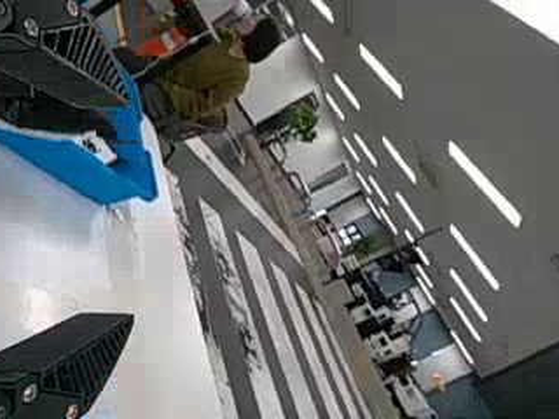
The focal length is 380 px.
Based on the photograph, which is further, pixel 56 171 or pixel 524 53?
pixel 524 53

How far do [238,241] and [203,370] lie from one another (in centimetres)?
344.3

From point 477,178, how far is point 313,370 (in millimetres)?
2820

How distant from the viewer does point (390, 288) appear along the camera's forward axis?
26.783ft

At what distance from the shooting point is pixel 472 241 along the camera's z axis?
5861mm

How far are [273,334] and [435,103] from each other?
3.166m

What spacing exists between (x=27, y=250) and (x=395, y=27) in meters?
4.687

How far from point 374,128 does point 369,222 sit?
185.3 centimetres

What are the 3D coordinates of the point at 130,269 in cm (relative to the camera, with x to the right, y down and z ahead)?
(-20.9, 8.4, 52.3)

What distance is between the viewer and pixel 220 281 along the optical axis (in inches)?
116.41

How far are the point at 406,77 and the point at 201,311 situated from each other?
12.749ft

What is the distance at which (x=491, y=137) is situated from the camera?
370.8 cm

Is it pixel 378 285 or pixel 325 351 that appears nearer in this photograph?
pixel 325 351

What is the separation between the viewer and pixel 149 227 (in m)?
0.639

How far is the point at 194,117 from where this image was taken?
81.31 inches

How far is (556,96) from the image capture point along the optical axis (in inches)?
103.16

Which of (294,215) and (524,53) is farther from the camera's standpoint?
(294,215)

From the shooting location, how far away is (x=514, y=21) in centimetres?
261.5

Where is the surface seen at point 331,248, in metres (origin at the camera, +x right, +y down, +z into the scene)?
(0.994, 0.765, 7.423)

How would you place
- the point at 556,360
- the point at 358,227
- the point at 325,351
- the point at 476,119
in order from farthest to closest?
1. the point at 358,227
2. the point at 325,351
3. the point at 476,119
4. the point at 556,360

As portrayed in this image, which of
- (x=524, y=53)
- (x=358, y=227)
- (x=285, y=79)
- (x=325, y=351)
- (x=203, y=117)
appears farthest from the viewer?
(x=358, y=227)

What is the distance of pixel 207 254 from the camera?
9.860 ft

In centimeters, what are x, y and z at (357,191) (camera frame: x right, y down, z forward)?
(151.9, -36.1, 750.6)
